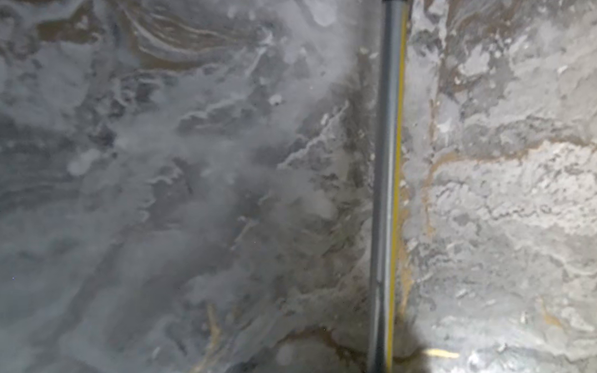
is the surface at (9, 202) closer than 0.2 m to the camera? yes
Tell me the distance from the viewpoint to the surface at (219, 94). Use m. 0.089 m
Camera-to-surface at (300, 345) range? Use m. 0.089 m
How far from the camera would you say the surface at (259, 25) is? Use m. 0.087 m
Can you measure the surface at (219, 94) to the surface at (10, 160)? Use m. 0.045 m
